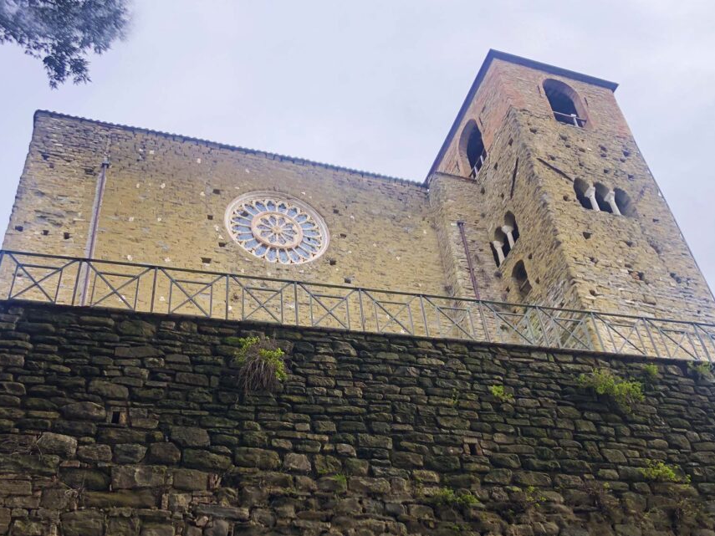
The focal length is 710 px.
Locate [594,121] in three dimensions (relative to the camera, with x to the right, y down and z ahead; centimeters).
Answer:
(550, -340, 1637)

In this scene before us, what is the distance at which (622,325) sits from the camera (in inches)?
422

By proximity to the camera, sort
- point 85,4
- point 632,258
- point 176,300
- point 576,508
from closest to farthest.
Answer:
point 576,508 < point 85,4 < point 176,300 < point 632,258

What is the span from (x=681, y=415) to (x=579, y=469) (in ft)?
5.67

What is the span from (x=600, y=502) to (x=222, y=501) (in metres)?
3.36

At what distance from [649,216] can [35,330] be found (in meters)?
11.7

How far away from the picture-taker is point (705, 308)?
12.4 metres

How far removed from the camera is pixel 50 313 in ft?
21.3

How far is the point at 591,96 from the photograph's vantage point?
17.3 m

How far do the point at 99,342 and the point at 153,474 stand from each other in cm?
145

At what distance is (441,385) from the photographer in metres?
7.05

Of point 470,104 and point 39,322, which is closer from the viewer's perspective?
point 39,322

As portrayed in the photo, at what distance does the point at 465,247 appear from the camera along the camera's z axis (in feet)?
47.0

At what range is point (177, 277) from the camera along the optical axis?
11.5 metres

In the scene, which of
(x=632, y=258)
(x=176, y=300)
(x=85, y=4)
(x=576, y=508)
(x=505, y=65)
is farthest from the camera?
(x=505, y=65)

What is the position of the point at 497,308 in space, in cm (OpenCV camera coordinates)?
(267, 77, 1349)

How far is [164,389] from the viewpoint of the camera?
6.16 meters

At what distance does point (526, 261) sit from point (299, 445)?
8433 mm

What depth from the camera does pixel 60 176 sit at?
12.4 meters

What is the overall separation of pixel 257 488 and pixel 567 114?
547 inches

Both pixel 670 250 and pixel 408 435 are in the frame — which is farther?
pixel 670 250

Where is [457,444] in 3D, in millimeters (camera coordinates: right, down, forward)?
(928, 1630, 6530)

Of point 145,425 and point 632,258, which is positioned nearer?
point 145,425
